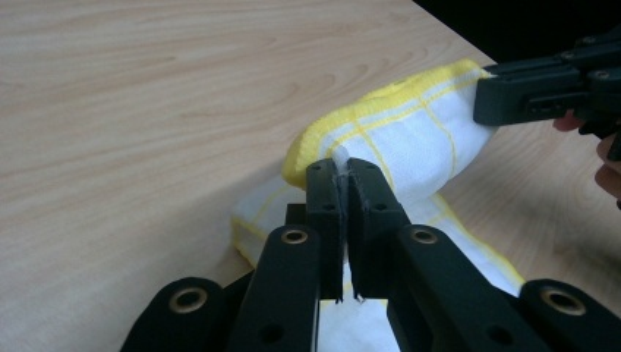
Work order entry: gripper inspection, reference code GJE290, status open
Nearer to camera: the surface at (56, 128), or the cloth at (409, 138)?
The cloth at (409, 138) is closer to the camera.
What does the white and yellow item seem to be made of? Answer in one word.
Fabric
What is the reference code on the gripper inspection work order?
GJE290
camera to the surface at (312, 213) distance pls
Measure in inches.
The depth is 3.0 inches.
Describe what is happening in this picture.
A black gripper in the foreground is at a white cloth with yellow edges and yellow lines, which lies partly on a pale wood-grain surface. Another black gripper at the right holds the other end of the cloth, and a person's fingers can be seen beside it.
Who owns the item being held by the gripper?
The photo doesn't show who owns it, so I can't tell.
